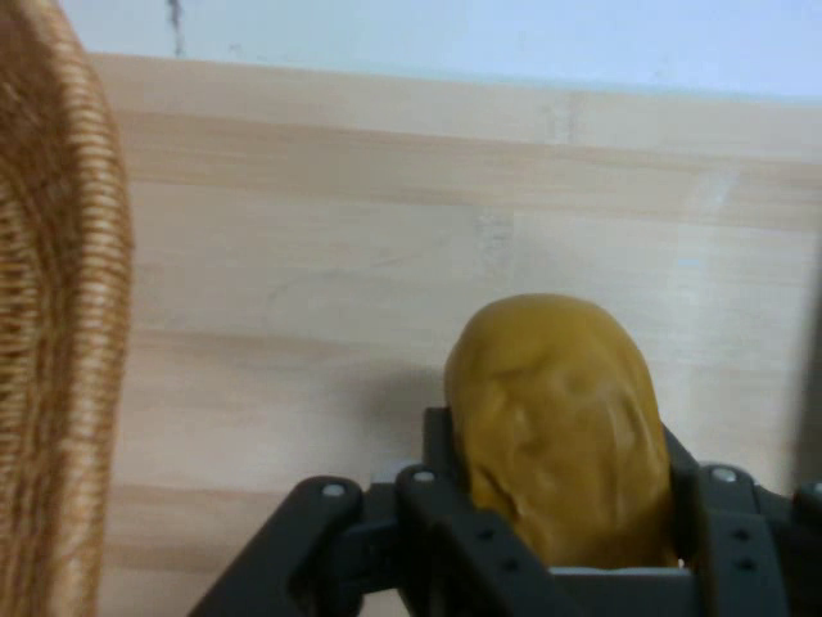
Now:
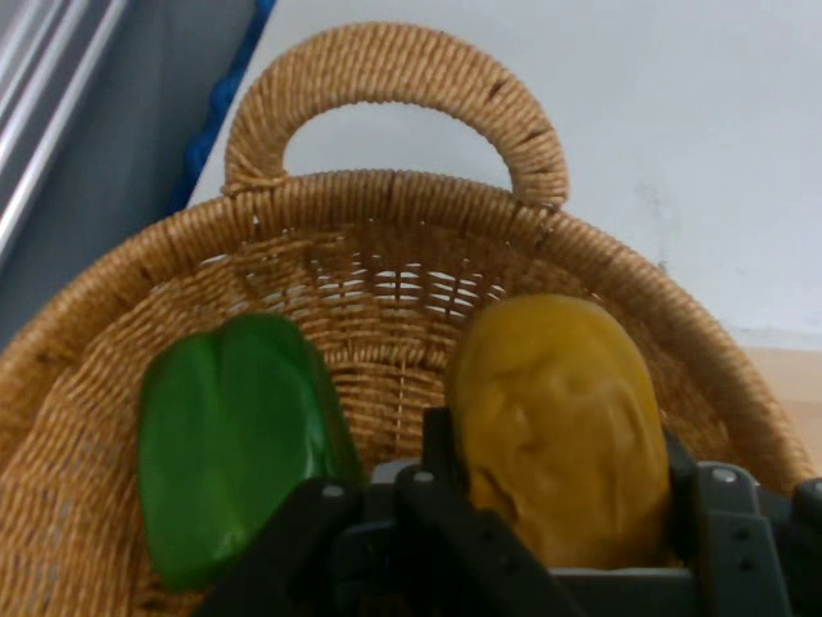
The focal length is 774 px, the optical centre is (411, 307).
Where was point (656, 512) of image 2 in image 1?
moved
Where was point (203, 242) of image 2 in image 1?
out of view
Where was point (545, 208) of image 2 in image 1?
out of view
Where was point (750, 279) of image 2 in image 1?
[263, 0]
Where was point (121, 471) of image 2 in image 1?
out of view
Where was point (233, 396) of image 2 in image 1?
out of view
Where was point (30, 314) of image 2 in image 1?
out of view
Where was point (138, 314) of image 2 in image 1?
out of view
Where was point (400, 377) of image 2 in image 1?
out of view
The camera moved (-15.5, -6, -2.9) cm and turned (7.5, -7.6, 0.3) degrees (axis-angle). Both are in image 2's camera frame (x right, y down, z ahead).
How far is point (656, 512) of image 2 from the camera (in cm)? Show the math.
Same point in image 1: it moved, so can't triangulate
Depth ≈ 14.2 cm
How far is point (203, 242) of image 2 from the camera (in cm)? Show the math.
Same point in image 1: out of view, so can't triangulate
Depth ≈ 25.9 cm
